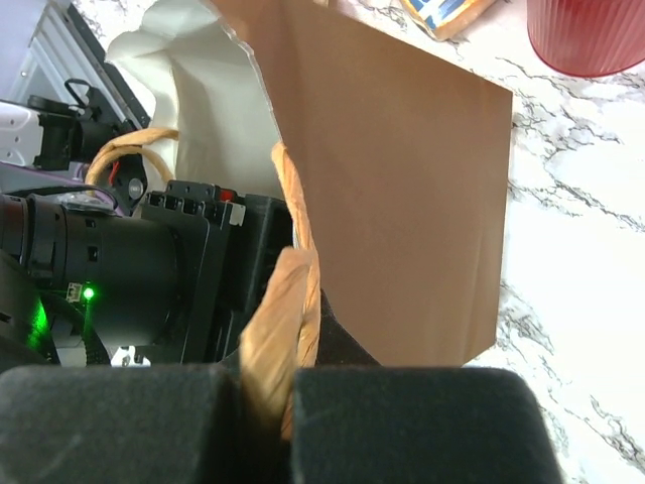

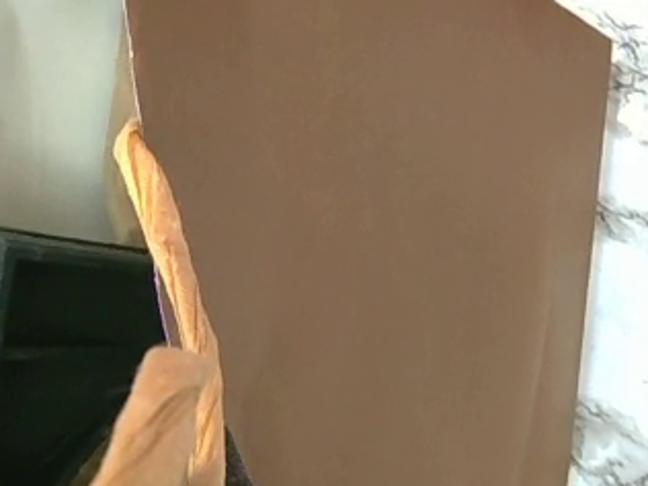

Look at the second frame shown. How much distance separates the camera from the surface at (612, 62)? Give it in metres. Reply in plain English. The depth is 0.369 meters.
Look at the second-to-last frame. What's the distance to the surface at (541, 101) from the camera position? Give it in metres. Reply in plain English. About 0.334 meters.
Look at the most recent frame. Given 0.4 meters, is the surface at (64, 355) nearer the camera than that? Yep
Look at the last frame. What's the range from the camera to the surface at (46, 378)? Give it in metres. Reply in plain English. Depth: 0.178 meters.
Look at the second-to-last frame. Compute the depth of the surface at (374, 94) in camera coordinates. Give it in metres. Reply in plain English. The camera is 0.189 meters from the surface at (374, 94).
